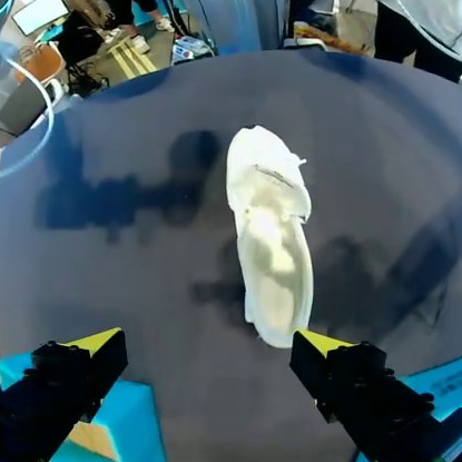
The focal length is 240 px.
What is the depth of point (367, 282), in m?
0.289
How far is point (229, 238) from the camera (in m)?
0.345
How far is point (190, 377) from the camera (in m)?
0.345
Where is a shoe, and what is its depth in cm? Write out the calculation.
Pixel: (279, 215)
Edges: (237, 241), (303, 232)
Size in the image = √((303 − 237)² + (241 − 232)²) = 67 px
Real size ≈ 6.9 cm
Distance from the camera = focal length × real size ÷ size in the image = 240 × 6.9 ÷ 67 = 24.7 cm
